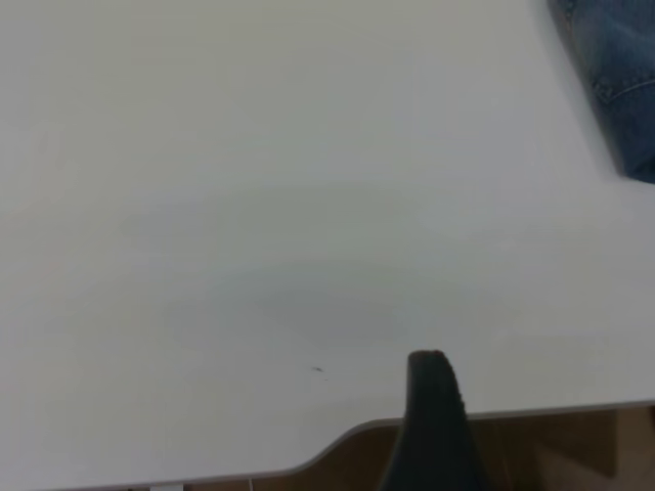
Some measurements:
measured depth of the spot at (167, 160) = 47.7 centimeters
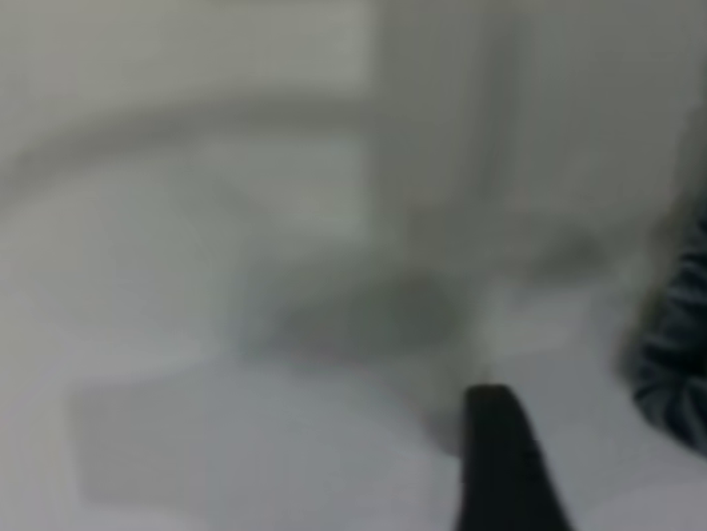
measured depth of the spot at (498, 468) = 10.0 centimeters
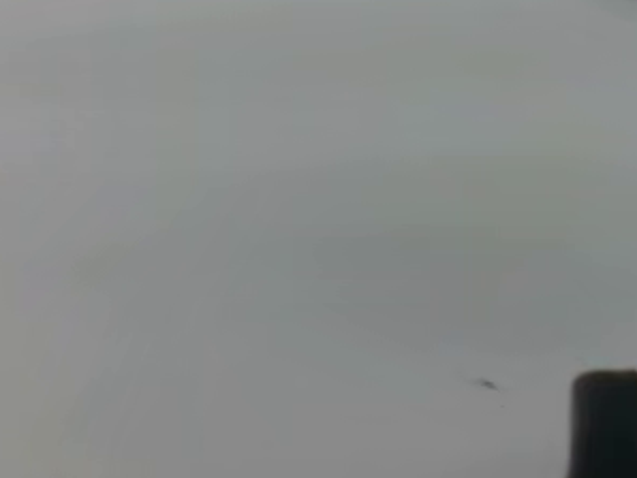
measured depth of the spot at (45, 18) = 47.0 centimeters
